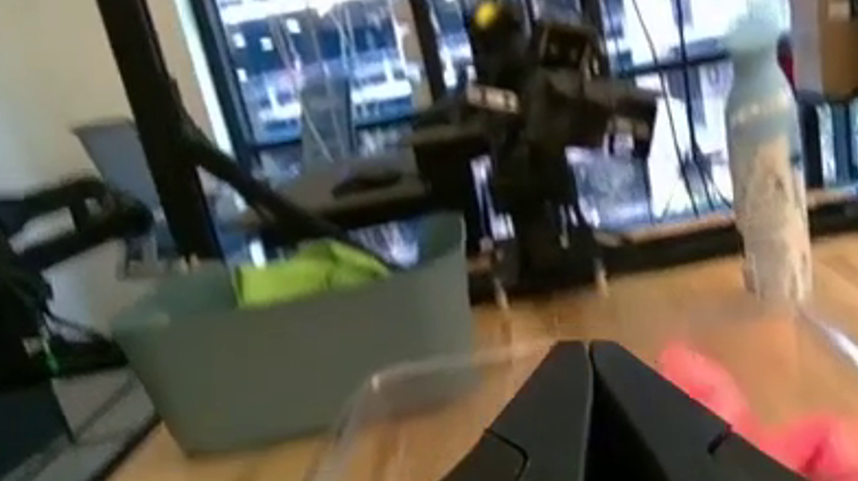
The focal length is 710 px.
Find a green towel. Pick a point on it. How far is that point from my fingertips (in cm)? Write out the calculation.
Where the fingertips would meet: at (597, 369), depth ≈ 10.9 cm
Green towel: at (327, 267), depth ≈ 59.6 cm
Ahead = object depth − fingertip depth = 59.6 − 10.9 = 48.7 cm
Right of the fingertips ≈ -18.0 cm
Down from the fingertips ≈ -0.2 cm
Straight-line distance = √(ahead² + right² + down²) = √(48.7² + (-18.0)² + (-0.2)²) = 51.9 cm
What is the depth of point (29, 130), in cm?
298.5
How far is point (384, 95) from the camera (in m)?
3.825
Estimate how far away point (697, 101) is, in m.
3.802
